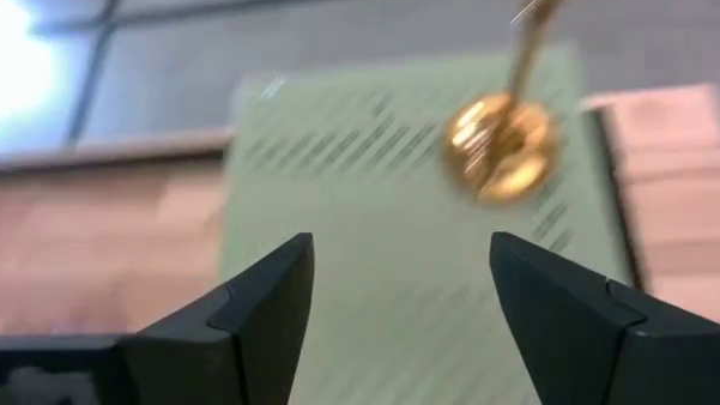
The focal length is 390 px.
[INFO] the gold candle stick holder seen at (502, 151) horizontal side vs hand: right
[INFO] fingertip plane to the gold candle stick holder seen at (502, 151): 12 cm
